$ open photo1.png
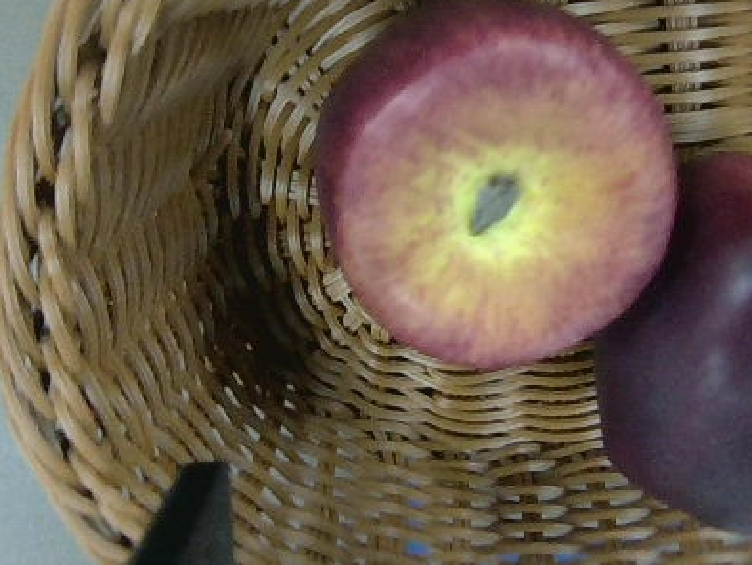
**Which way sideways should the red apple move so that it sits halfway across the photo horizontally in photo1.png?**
left

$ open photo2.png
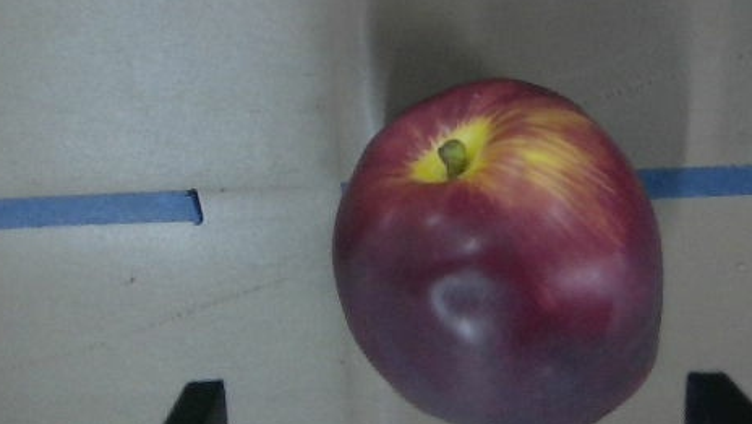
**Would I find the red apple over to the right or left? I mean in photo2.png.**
right

